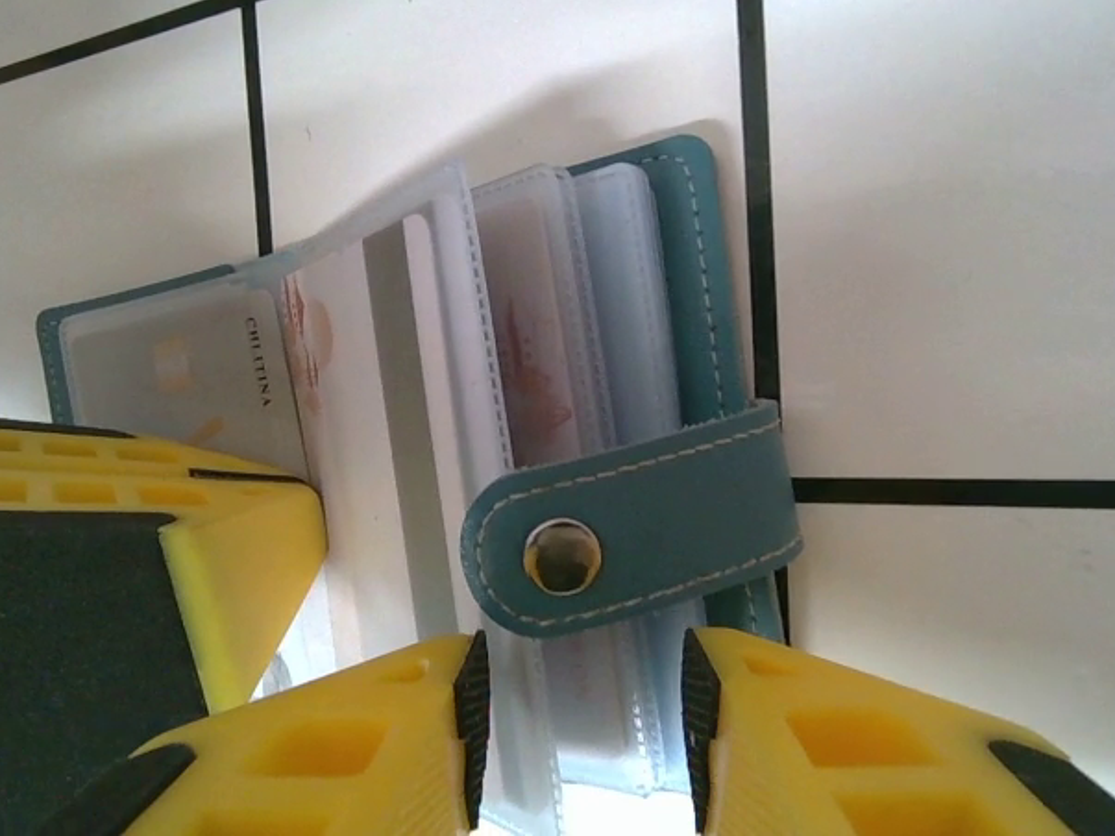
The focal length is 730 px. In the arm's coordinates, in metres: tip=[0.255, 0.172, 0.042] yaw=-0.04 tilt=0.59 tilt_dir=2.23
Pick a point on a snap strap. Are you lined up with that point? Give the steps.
Snap strap: at (635, 533)
Going straight down, the gripper lands at: (628, 628)
Error right in the picture ≈ 0.005 m
Error up in the picture ≈ 0.016 m
Picture right, in the arm's axes = (cos(yaw), sin(yaw)) = (cos(-0.04), sin(-0.04)) = (0.999, -0.040)
Picture up, in the arm's axes = (-sin(yaw), cos(yaw)) = (0.040, 0.999)
Move = error right · picture right + error up · picture up = 0.005 · (0.999, -0.040) + 0.016 · (0.040, 0.999) = (0.006, 0.016) m
Goal = tip + move = (0.255, 0.172) + (0.006, 0.016) = (0.261, 0.188) m
Distance to move = √(0.006² + 0.016²) = 0.017 m
Lined up (within 0.02 m)? 0.017 < 0.02, so yes
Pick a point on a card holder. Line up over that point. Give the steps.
Card holder: at (709, 282)
Going straight down, the gripper lands at: (628, 628)
Error right in the picture ≈ 0.011 m
Error up in the picture ≈ 0.051 m
Picture right, in the arm's axes = (cos(yaw), sin(yaw)) = (cos(-0.04), sin(-0.04)) = (0.999, -0.040)
Picture up, in the arm's axes = (-sin(yaw), cos(yaw)) = (0.040, 0.999)
Move = error right · picture right + error up · picture up = 0.011 · (0.999, -0.040) + 0.051 · (0.040, 0.999) = (0.013, 0.051) m
Goal = tip + move = (0.255, 0.172) + (0.013, 0.051) = (0.268, 0.223) m
Distance to move = √(0.013² + 0.051²) = 0.053 m
Lined up to begin with (within 0.02 m)? 0.053 ≥ 0.02, so no
